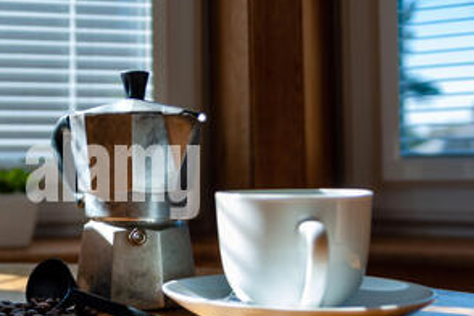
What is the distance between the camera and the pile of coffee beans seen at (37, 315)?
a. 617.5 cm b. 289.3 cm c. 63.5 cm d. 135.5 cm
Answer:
c
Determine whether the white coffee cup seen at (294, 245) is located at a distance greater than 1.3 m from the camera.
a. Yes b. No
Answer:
b
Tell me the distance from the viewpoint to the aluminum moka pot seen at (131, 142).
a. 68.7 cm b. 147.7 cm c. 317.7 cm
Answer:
a
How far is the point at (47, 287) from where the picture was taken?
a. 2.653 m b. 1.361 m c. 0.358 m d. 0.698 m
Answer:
d
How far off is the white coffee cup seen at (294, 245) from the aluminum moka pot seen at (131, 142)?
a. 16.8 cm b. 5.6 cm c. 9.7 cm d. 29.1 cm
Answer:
a
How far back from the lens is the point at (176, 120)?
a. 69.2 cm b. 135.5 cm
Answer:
a
